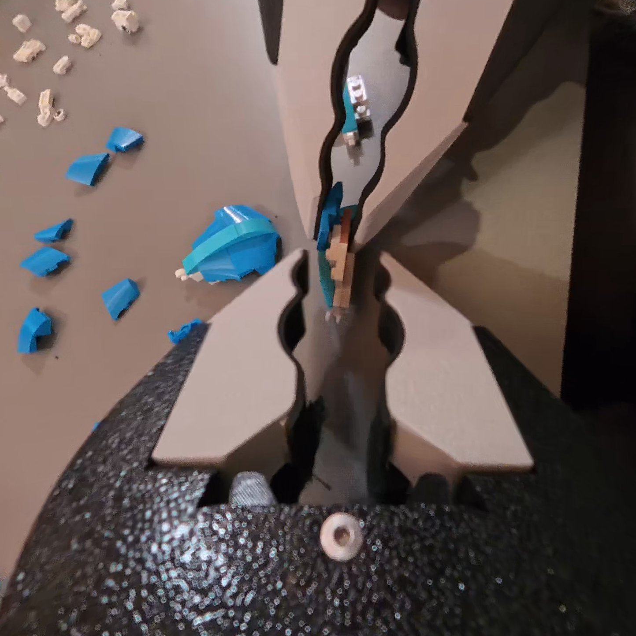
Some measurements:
Depth reading at pixel (92, 350)?
A: 5.9 centimeters
B: 10.5 centimeters
C: 18.7 centimeters
D: 33.2 centimeters
C
Roughly how far is pixel (3, 250) from pixel (544, 266) in the actual scene?
A: 30.0 centimeters
B: 20.7 centimeters
C: 14.3 centimeters
A
Along the viewing direction, how far away is pixel (319, 22)?
A: 10.0 centimeters
B: 43.8 centimeters
C: 21.0 centimeters
D: 4.8 centimeters
A
Could you figure out which of pixel (544, 266) and pixel (3, 250) is farther away?
A: pixel (3, 250)
B: pixel (544, 266)
A
Judging from the image, how far is pixel (319, 22) from pixel (530, 306)?
A: 12.4 centimeters
B: 20.5 centimeters
A
